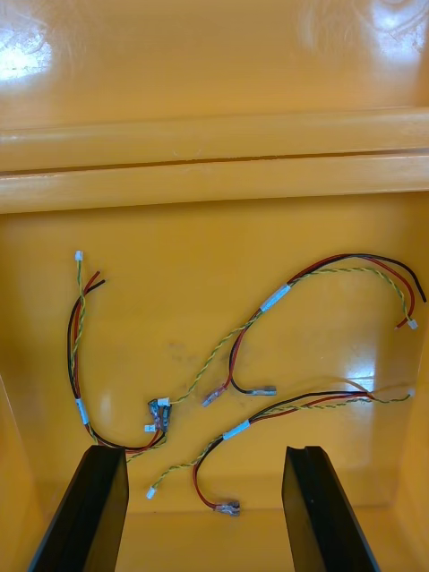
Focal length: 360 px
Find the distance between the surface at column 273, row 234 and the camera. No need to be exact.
214 mm
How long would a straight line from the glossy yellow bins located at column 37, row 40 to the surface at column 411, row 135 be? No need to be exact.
181 mm
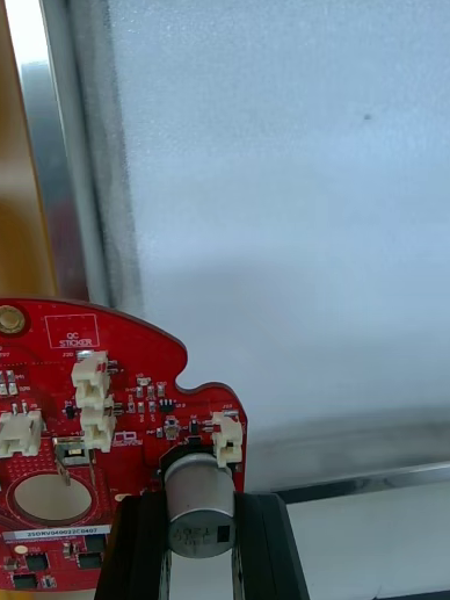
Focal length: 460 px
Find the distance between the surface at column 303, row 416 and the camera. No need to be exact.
230 mm
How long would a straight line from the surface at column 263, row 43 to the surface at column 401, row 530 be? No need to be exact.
273 mm
